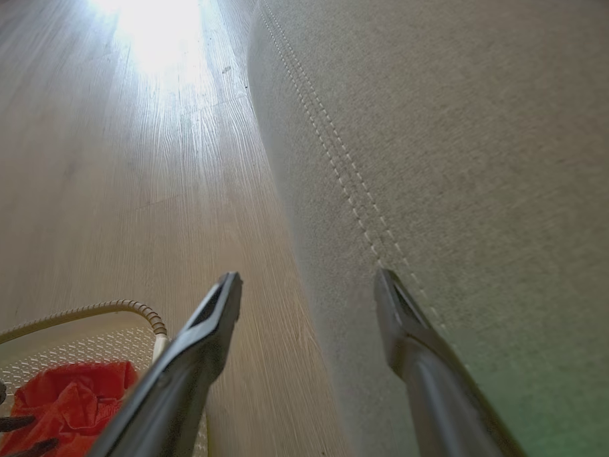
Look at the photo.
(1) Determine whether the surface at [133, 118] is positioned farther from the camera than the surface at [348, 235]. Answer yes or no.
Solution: yes
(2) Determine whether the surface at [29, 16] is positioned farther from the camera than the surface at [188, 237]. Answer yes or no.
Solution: yes
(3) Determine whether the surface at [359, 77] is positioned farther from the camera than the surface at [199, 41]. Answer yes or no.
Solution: no
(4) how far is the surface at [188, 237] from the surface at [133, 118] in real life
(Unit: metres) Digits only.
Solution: 0.493
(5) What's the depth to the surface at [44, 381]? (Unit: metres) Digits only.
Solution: 0.380
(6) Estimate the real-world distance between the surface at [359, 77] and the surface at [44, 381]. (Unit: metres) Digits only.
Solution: 0.471
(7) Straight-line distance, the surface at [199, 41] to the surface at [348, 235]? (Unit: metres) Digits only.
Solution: 1.212
